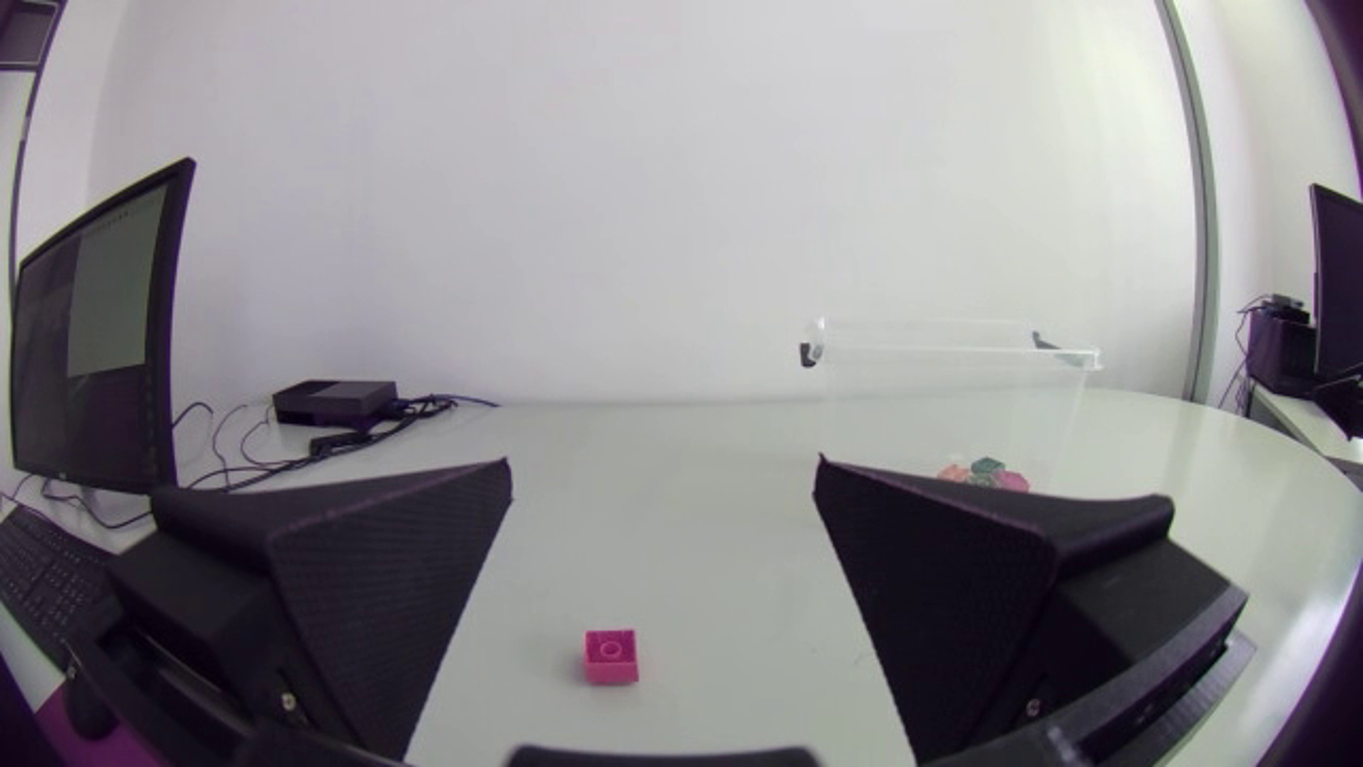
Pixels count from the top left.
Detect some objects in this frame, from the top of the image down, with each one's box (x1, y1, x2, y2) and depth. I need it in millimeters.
clear plastic box: [803, 317, 1101, 490], 347 mm
pink toy brick: [584, 629, 639, 684], 248 mm

